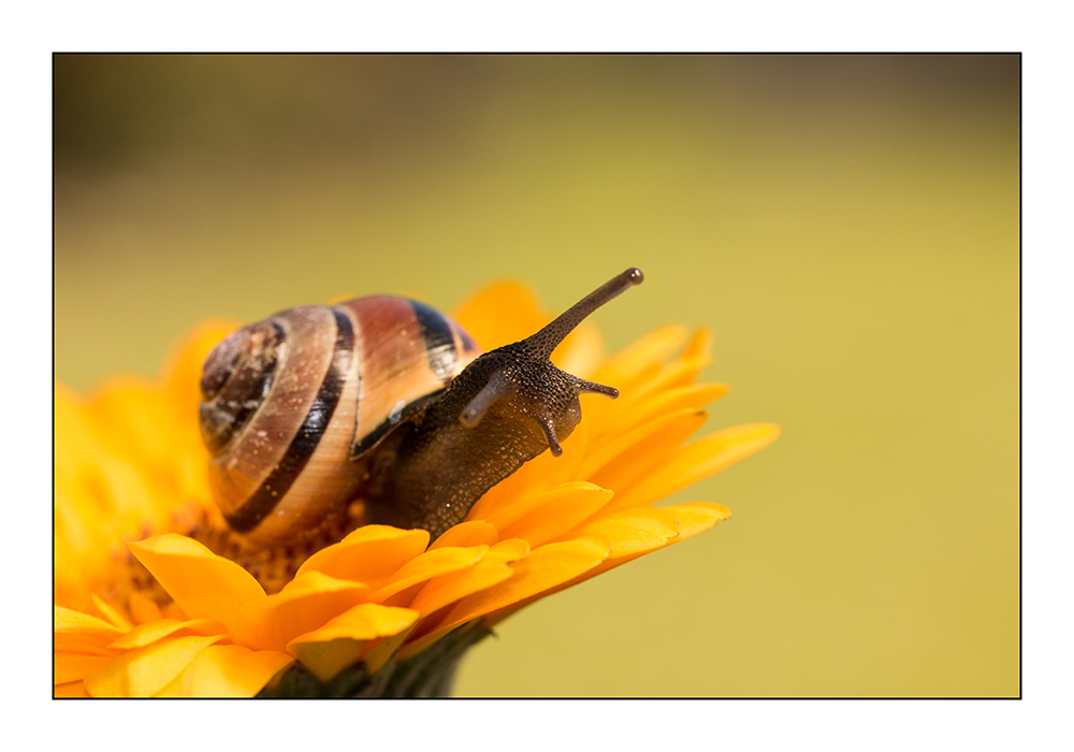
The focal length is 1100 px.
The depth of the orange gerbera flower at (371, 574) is 3.2 in.
